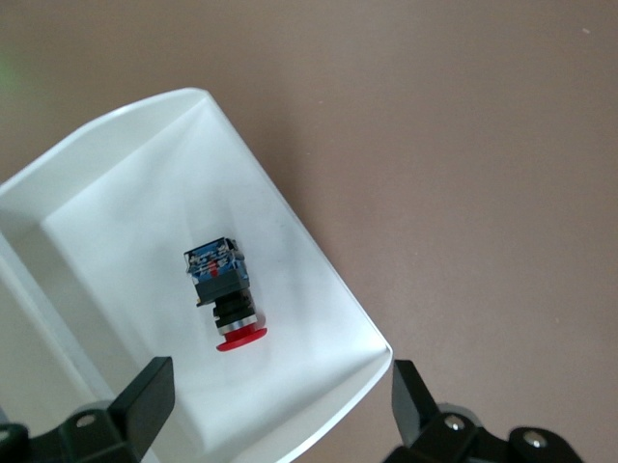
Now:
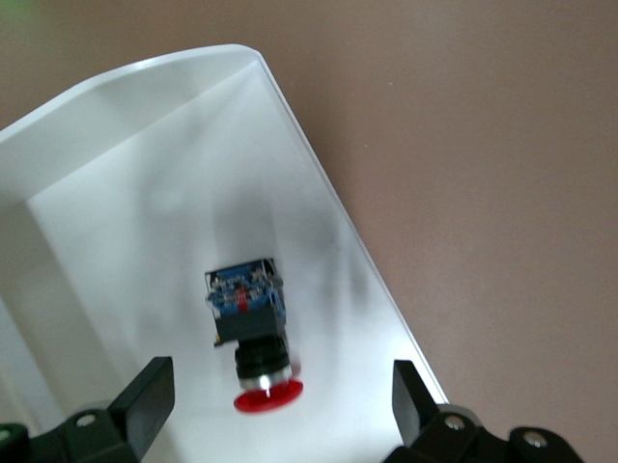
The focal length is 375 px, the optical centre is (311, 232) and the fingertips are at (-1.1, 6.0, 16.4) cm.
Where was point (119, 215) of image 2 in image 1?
[113, 224]
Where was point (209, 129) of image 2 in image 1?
[173, 154]
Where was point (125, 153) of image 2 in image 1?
[110, 180]
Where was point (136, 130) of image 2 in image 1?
[117, 162]
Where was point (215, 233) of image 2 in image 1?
[189, 228]
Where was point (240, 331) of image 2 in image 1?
[215, 291]
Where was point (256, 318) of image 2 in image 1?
[225, 280]
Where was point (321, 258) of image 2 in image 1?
[270, 236]
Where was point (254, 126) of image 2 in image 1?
[209, 146]
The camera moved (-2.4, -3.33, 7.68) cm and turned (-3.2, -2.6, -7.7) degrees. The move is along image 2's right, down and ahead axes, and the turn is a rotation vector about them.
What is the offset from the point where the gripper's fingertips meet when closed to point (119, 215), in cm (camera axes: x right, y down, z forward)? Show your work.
Same point in image 1: (113, 224)
Lens distortion: small
Corrected for the turn = (113, 224) rotated by (3.2, 2.6, 7.7) degrees = (138, 179)
Disparity in y = 179 − 215 = -36 px
Pixels from centre = 179 − 232 = -53 px
Depth = (focal length × move down − pixels from centre × move ahead) / disparity = (375 × (-3.33) − (-53) × 7.68) / (-36) = (-1248.75 − (-407.04)) / (-36) = -841.71 / (-36) = 23.4 cm
Right of the camera = (x − centre x) × depth / focal length = (119 − 311) × 23.4 / 375 = -12.0 cm
Down from the camera = (y − centre y) × depth / focal length = (215 − 232) × 23.4 / 375 = -1.1 cm
Offset = (right, down, depth) − fingertips = (-12.0, -1.1, 23.4) − (-1.1, 6.0, 16.4) = (-10.9, -7.1, 7.0) cm
Between the fingers? no
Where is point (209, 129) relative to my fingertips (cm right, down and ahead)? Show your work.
Same point in image 1: (173, 154)
Lens distortion: small, but the shift is too small to rely on once the turn is undone
Depth ≈ 22.9 cm
Right of the camera = (x − centre x) × depth / focal length = (209 − 311) × 22.9 / 375 = -6.2 cm
Down from the camera = (y − centre y) × depth / focal length = (129 − 232) × 22.9 / 375 = -6.3 cm
Offset = (right, down, depth) − fingertips = (-6.2, -6.3, 22.9) − (-1.1, 6.0, 16.4) = (-5.1, -12.3, 6.5) cm
Between the fingers? no
